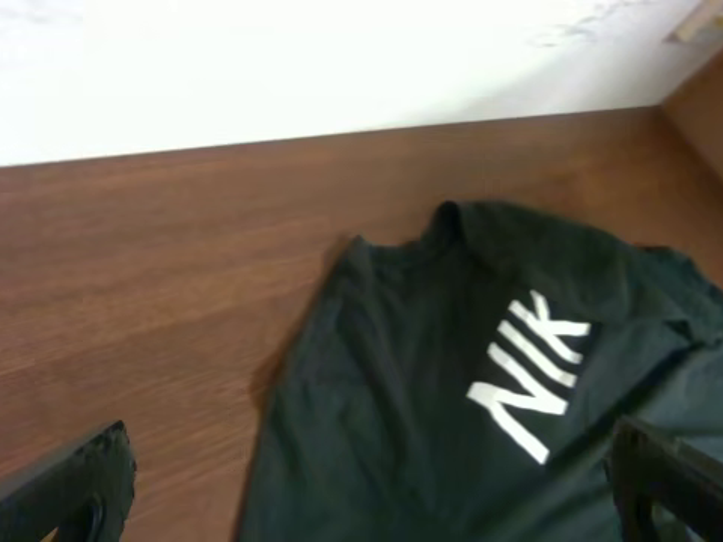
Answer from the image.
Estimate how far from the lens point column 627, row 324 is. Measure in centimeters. 50.5 centimeters
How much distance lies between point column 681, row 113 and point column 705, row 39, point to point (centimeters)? 13.4 centimeters
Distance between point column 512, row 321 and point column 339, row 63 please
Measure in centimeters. 27.7 centimeters
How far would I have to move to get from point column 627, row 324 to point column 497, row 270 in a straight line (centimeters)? 16.3 centimeters
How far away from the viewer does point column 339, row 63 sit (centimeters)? 42.5 centimeters
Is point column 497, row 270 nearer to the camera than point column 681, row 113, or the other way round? Point column 497, row 270
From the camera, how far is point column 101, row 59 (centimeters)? 32.1 centimeters
